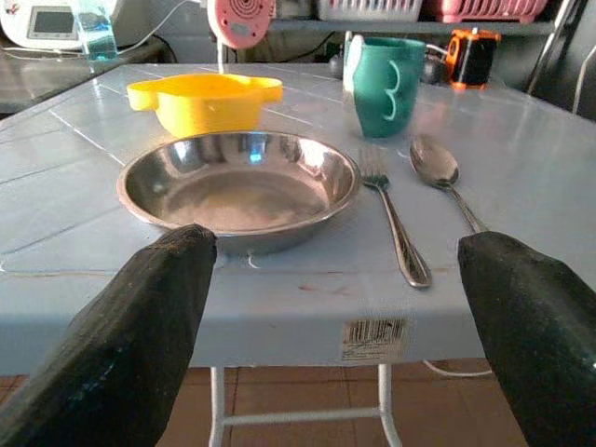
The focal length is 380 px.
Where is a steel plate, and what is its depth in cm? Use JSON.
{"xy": [240, 191], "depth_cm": 29.0}
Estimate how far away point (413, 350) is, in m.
0.204
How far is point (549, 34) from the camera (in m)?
0.819
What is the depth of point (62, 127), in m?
0.427
